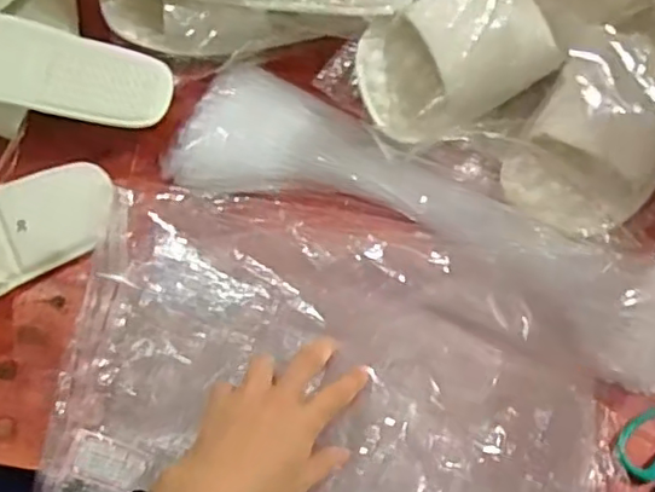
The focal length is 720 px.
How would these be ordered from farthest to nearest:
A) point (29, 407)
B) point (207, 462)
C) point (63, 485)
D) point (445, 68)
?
point (445, 68) → point (29, 407) → point (63, 485) → point (207, 462)

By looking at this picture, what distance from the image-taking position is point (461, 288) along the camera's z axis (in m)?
0.54

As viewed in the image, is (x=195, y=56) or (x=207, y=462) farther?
(x=195, y=56)

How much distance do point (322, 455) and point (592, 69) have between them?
12.90 inches

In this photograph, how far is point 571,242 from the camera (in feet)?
1.81

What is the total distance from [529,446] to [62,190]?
405 mm

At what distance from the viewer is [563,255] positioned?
54.6 cm

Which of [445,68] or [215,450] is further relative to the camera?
[445,68]

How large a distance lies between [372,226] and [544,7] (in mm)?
211

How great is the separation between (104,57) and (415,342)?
0.34 m

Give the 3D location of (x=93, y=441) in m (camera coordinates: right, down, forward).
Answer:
(-0.167, 0.140, 0.491)

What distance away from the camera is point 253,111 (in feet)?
2.02

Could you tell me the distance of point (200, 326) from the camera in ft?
1.74

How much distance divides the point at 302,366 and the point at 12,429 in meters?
0.22

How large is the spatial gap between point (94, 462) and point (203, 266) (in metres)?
0.16

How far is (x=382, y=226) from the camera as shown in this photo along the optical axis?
563 mm

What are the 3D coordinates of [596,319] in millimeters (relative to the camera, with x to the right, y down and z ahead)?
(195, 55, 528)

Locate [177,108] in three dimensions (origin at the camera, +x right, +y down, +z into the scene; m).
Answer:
(-0.127, -0.113, 0.615)

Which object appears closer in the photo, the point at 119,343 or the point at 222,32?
the point at 119,343

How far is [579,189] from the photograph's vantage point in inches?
22.63

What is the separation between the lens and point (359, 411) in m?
0.51

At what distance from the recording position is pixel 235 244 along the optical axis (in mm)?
540

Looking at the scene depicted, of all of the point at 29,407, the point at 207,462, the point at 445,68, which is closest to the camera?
the point at 207,462
